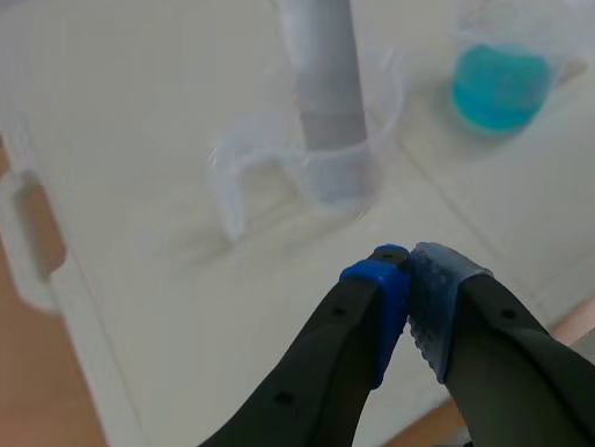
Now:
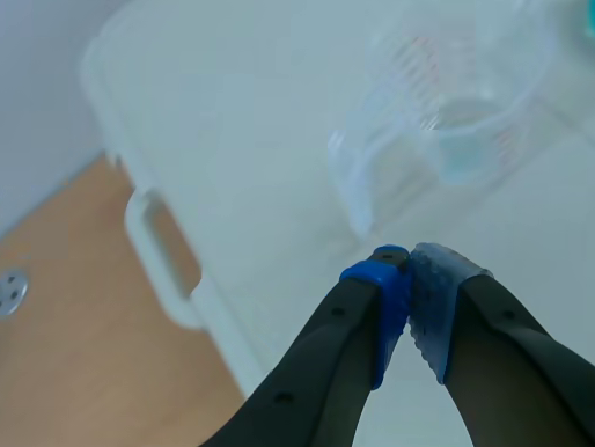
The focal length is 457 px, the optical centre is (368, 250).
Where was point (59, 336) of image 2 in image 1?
out of view
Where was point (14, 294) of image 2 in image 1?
out of view
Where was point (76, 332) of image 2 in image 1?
out of view
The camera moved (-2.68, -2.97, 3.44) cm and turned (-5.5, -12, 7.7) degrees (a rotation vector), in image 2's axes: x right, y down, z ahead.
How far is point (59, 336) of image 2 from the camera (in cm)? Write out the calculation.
Match in image 1: out of view, so can't triangulate
Depth ≈ 62.2 cm
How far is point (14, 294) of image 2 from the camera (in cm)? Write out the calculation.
Match in image 1: out of view, so can't triangulate
Depth ≈ 66.5 cm
